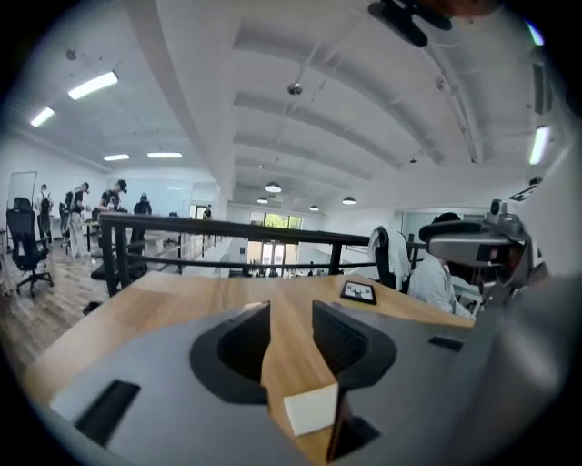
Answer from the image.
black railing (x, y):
x=227, y=232
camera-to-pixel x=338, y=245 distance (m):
0.93
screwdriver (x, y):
Not in this picture
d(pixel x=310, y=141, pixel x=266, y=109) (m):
1.60
